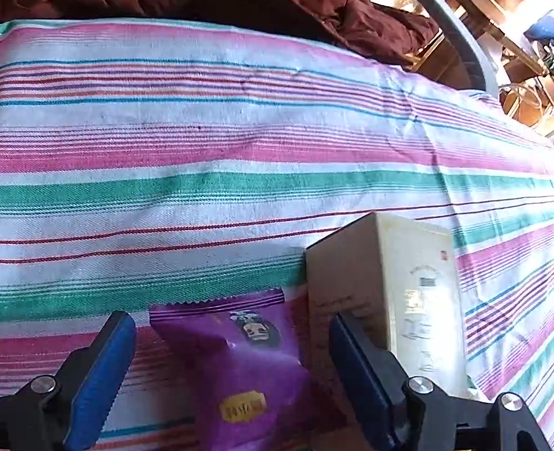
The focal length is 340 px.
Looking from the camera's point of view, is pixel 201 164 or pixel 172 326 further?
pixel 201 164

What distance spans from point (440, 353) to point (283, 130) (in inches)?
5.33

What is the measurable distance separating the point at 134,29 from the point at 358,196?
0.17 metres

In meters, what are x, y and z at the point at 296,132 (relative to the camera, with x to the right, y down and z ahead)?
(0.012, -0.051, 0.186)

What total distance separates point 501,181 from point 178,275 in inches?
12.61

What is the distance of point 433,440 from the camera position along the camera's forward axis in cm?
5.8

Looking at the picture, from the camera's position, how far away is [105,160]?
0.14 m

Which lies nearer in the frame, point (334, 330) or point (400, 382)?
point (400, 382)

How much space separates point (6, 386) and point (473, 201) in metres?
0.32

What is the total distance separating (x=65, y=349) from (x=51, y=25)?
190 mm

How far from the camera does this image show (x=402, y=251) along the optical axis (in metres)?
0.12

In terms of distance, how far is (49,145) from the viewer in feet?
0.41

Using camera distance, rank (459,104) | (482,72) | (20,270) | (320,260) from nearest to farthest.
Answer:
1. (20,270)
2. (320,260)
3. (459,104)
4. (482,72)

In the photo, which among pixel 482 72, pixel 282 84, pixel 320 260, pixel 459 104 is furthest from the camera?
pixel 482 72

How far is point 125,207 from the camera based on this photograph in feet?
0.43

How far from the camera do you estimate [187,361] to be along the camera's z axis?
0.11 metres

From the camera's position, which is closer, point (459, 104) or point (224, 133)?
point (224, 133)

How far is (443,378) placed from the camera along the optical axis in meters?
0.11

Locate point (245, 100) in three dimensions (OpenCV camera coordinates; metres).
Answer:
(-0.016, -0.069, 0.181)

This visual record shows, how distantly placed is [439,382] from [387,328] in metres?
0.04

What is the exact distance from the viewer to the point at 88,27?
0.16m

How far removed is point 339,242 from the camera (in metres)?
0.14

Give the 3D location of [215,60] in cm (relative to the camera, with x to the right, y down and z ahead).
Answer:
(-3.4, -9.8, 18.4)
